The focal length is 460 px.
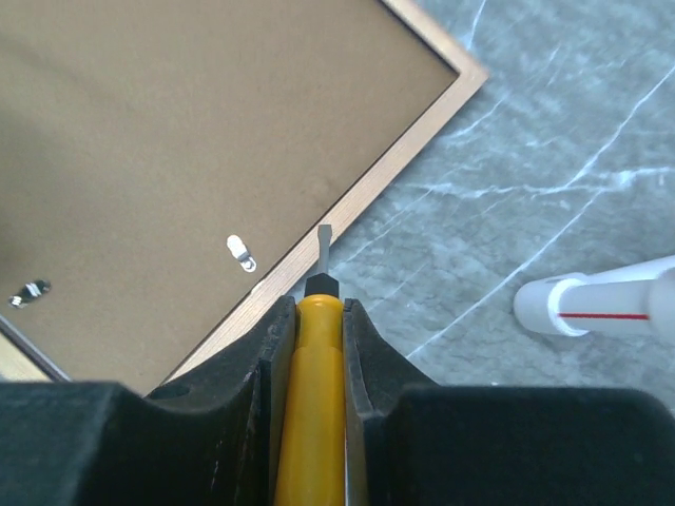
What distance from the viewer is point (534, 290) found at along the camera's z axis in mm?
280

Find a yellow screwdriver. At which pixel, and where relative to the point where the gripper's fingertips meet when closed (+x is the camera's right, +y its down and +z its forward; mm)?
[315, 401], offset (1, 18, -39)

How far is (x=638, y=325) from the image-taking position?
20.1 centimetres

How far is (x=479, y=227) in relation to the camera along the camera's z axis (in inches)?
12.34

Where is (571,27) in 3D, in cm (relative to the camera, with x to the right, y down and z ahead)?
(17.8, -17.2, 34.6)

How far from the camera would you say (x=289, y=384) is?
0.375 ft

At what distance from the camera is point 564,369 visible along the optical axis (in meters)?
0.310

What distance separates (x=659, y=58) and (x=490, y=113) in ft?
0.509

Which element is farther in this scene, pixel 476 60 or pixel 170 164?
pixel 476 60

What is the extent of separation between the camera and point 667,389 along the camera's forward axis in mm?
320

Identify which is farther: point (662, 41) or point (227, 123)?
point (662, 41)

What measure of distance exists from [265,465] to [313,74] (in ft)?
0.883

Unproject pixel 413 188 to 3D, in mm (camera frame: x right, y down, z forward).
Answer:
(52, -44, 310)

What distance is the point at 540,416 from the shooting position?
0.105 feet

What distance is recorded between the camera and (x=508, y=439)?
31 mm

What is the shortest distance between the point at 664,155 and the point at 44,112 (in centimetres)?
43.0

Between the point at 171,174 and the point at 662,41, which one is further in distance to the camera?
the point at 662,41

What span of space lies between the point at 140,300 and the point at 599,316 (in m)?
0.247
